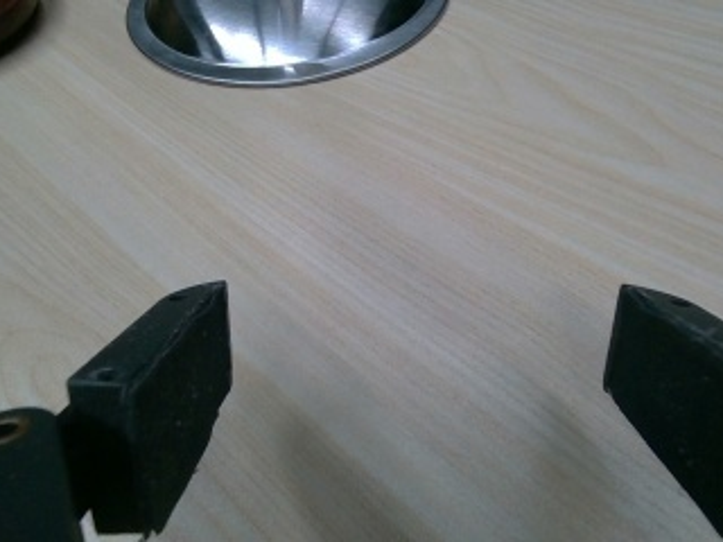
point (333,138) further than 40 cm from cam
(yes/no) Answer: No
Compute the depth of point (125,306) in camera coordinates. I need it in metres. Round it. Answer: Maybe 0.14 m.
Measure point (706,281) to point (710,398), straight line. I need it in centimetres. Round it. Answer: That's roughly 8 cm.
